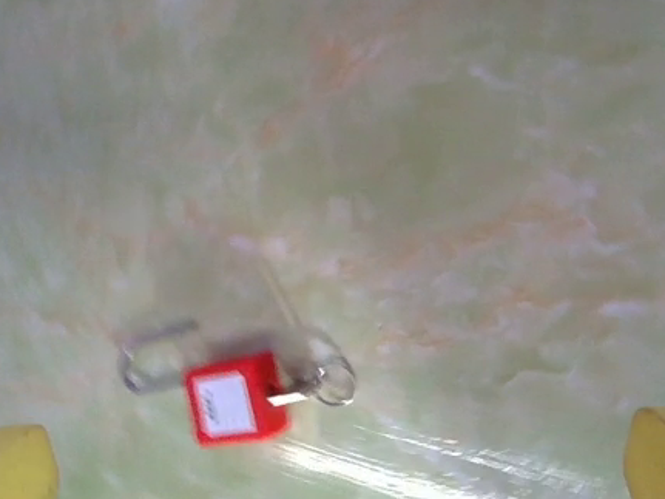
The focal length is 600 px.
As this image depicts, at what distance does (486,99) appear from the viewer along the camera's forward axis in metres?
0.249

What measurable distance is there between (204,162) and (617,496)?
0.242 metres

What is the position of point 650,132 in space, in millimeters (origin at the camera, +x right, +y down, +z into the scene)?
(119, -44, 223)

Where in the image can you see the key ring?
(326, 382)

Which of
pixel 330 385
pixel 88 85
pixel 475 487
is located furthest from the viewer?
pixel 88 85

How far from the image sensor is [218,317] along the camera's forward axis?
32.1 centimetres

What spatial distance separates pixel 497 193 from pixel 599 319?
6.3 cm

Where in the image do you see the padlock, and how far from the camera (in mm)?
[233, 402], 293 mm

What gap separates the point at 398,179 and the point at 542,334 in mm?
89

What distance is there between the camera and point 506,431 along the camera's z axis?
25.5 centimetres

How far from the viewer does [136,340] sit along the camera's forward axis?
349mm

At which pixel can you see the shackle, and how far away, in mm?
(155, 356), 342 mm

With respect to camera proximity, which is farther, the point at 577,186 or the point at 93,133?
the point at 93,133

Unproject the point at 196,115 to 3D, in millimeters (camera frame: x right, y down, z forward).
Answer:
(-73, -73, 320)

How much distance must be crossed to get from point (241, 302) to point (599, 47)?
0.664 ft

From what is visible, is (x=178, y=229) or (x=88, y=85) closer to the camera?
(x=178, y=229)

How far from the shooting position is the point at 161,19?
328 mm

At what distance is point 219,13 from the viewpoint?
309mm

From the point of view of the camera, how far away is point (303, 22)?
11.30 inches

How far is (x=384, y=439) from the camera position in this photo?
28.0 centimetres
